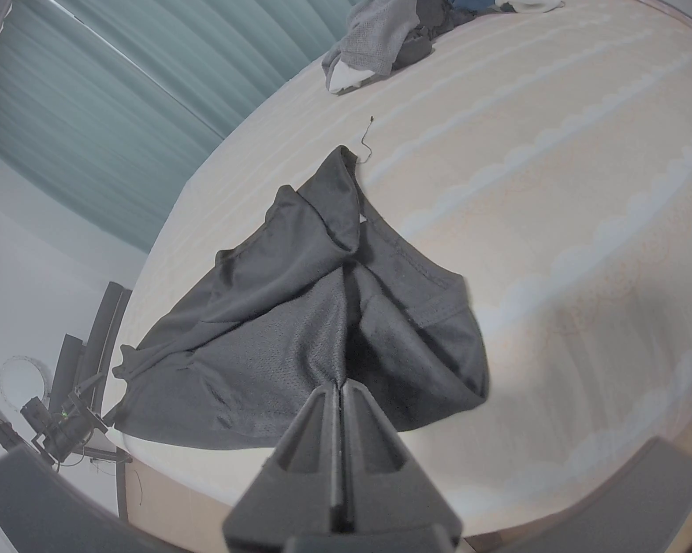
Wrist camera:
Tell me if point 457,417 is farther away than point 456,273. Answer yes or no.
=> No
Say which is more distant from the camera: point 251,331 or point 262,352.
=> Point 251,331
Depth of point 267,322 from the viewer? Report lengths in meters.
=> 0.153m
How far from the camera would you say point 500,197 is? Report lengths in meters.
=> 0.116m
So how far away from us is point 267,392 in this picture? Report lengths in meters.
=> 0.125m
